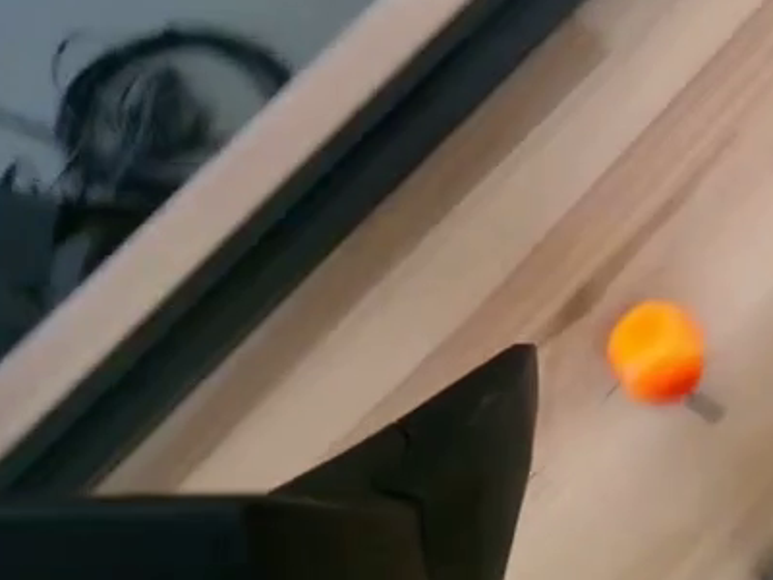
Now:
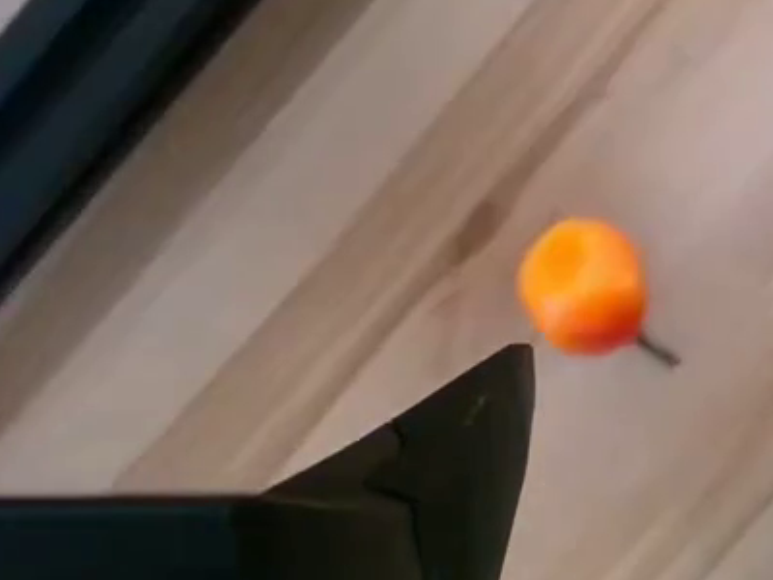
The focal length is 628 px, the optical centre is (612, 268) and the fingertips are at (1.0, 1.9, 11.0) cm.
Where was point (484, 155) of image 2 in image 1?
[582, 258]
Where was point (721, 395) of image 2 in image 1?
[755, 443]
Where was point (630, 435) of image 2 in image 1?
[681, 472]
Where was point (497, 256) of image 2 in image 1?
[588, 330]
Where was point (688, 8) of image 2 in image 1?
[740, 155]
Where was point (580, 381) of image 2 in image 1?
[649, 426]
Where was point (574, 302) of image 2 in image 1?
[651, 362]
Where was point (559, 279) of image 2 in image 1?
[641, 343]
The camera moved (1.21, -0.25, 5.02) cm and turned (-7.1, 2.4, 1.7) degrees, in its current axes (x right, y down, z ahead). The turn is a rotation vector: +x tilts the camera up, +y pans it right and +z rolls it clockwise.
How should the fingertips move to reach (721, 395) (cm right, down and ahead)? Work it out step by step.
In image 1: (755, 443)
Lens distortion: small
With the camera's turn undone = (755, 443) rotated by (7.1, -2.4, -1.7) degrees = (728, 357)
Parallax in y = 357 - 395 = -38 px
Pixels from centre = 357 - 268 = 89 px
Depth = (focal length · move down - pixels from centre · move ahead) / parallax = (628 · (-0.25) - 89 · 5.02) / (-38) = (-157 - 446.78) / (-38) = -603.78 / (-38) = 15.9 cm
Right of the camera = (x - centre x) · depth / focal length = (721 - 612) · 15.9 / 628 = 2.8 cm
Down from the camera = (y - centre y) · depth / focal length = (395 - 268) · 15.9 / 628 = 3.2 cm
Offset = (right, down, depth) - fingertips = (2.8, 3.2, 15.9) - (1.0, 1.9, 11.0) = (1.8, 1.3, 4.9) cm
Would closing now pinch that exact spot? no
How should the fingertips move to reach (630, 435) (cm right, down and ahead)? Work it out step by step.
In image 1: (681, 472)
Lens distortion: small
With the camera's turn undone = (681, 472) rotated by (7.1, -2.4, -1.7) degrees = (657, 387)
Parallax in y = 387 - 435 = -48 px
Pixels from centre = 387 - 268 = 119 px
Depth = (focal length · move down - pixels from centre · move ahead) / parallax = (628 · (-0.25) - 119 · 5.02) / (-48) = (-157 - 597.38) / (-48) = -754.38 / (-48) = 15.7 cm
Right of the camera = (x - centre x) · depth / focal length = (630 - 612) · 15.7 / 628 = 0.4 cm
Down from the camera = (y - centre y) · depth / focal length = (435 - 268) · 15.7 / 628 = 4.2 cm
Offset = (right, down, depth) - fingertips = (0.4, 4.2, 15.7) - (1.0, 1.9, 11.0) = (-0.6, 2.3, 4.7) cm
Would closing now pinch that exact spot? no
